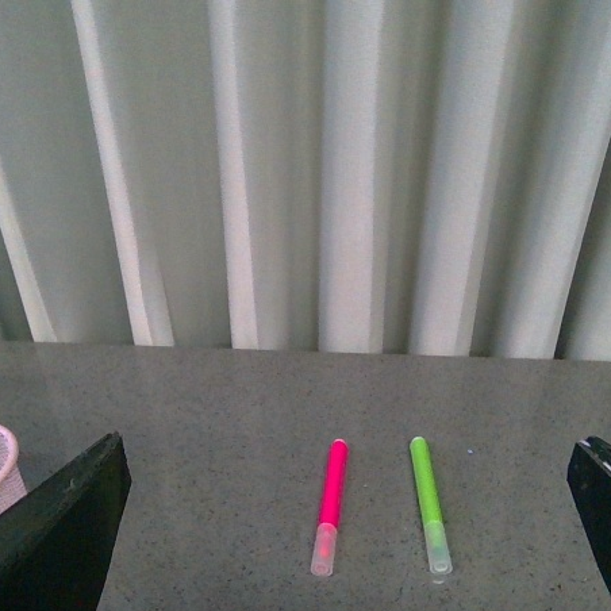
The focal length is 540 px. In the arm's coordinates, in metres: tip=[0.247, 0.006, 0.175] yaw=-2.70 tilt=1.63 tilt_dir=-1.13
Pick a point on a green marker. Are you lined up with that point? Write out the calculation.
Green marker: pixel (425, 483)
Going straight down, the gripper lands: below the image
Offset right in the image: about 0.092 m
Offset up in the image: about 0.262 m
Image right, in the arm's axes = (cos(yaw), sin(yaw)) = (cos(-2.70), sin(-2.70)) = (-0.904, -0.427)
Image up, in the arm's axes = (-sin(yaw), cos(yaw)) = (0.427, -0.904)
Move = offset right * image right + offset up * image up = 0.092 * (-0.904, -0.427) + 0.262 * (0.427, -0.904) = (0.029, -0.276) m
Goal = tip + move = (0.247, 0.006) + (0.029, -0.276) = (0.276, -0.270) m
Distance to move = sqrt(0.029^2 + (-0.276)^2) = 0.278 m
Lined up (within 0.02 m)? 0.278 >= 0.02, so no
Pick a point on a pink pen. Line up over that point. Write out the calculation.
Pink pen: pixel (335, 476)
Going straight down, the gripper lands: below the image
Offset right in the image: about 0.019 m
Offset up in the image: about 0.269 m
Image right, in the arm's axes = (cos(yaw), sin(yaw)) = (cos(-2.70), sin(-2.70)) = (-0.904, -0.427)
Image up, in the arm's axes = (-sin(yaw), cos(yaw)) = (0.427, -0.904)
Move = offset right * image right + offset up * image up = 0.019 * (-0.904, -0.427) + 0.269 * (0.427, -0.904) = (0.098, -0.251) m
Goal = tip + move = (0.247, 0.006) + (0.098, -0.251) = (0.345, -0.245) m
Distance to move = sqrt(0.098^2 + (-0.251)^2) = 0.269 m
Lined up before moving (within 0.02 m)? 0.269 >= 0.02, so no
